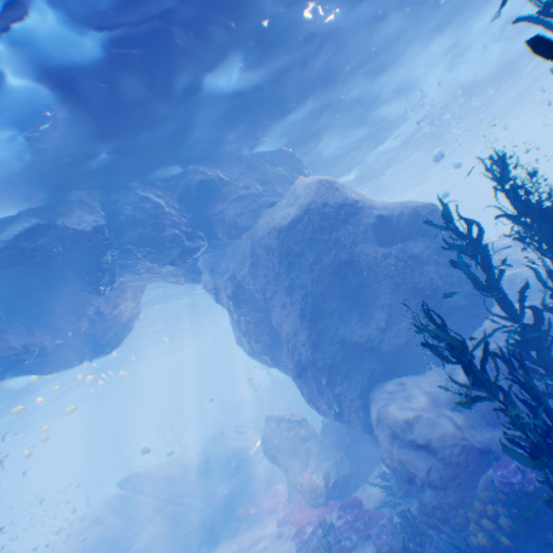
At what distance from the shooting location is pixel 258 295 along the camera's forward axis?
13.5 m

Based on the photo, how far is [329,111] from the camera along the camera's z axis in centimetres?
1538

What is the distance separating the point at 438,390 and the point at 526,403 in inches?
216

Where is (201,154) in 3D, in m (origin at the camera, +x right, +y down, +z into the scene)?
(-2.43, -4.10, 13.28)

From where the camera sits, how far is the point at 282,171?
50.8 ft

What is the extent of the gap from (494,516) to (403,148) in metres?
24.0

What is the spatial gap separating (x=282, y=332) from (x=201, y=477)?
17.5 metres

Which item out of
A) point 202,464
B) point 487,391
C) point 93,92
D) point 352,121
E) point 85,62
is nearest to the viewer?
point 487,391

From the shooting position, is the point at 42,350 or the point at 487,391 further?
the point at 42,350

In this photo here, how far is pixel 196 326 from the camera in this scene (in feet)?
163

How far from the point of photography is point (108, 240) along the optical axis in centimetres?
1167

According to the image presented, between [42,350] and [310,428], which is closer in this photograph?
[42,350]

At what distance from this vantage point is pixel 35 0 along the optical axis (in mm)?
6526

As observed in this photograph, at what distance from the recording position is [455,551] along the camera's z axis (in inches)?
329

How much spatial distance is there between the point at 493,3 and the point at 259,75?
10.7m

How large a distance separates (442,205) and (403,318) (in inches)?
244

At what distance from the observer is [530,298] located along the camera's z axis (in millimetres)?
14672

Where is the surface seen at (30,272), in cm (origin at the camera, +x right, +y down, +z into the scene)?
(-689, -12, 1186)

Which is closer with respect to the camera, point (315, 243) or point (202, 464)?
point (315, 243)

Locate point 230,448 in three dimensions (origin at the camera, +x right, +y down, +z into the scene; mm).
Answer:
(-2859, 11257, 26006)

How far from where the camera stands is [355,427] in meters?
13.3

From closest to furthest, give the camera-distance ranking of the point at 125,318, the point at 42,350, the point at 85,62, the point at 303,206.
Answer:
the point at 85,62 → the point at 303,206 → the point at 42,350 → the point at 125,318

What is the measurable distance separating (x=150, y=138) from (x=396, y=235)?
7549 mm
